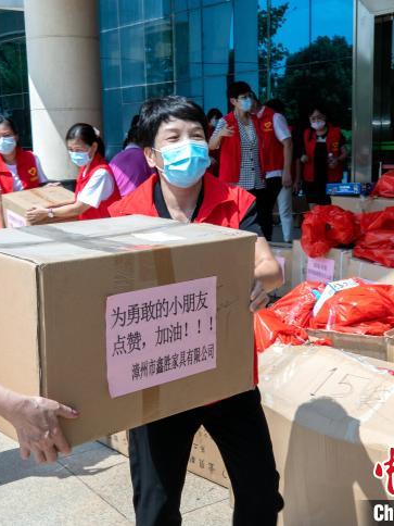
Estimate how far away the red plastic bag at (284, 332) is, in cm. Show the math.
Edge pixels: (254, 336), (308, 336)
Actual span ~ 25.9 cm
Apparent span = 308 - 254 = 54 px
Focal length ~ 670 px
Distance from the camera = focal length * actual span / apparent span = 670 * 25.9 / 54 = 321.4 cm
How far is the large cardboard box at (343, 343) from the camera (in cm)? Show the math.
Edge pixels: (309, 336), (386, 342)
Actual span ~ 37.1 cm
Apparent span = sqrt((386 - 309)**2 + (342 - 336)**2) = 77 px
Distance from the camera = focal length * actual span / apparent span = 670 * 37.1 / 77 = 322.8 cm
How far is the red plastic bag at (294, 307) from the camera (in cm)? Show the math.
Edge pixels: (317, 282), (299, 327)
Actual span ~ 27.6 cm
Apparent span = sqrt((317 - 299)**2 + (327 - 282)**2) = 48 px
Distance from the camera = focal length * actual span / apparent span = 670 * 27.6 / 48 = 385.2 cm
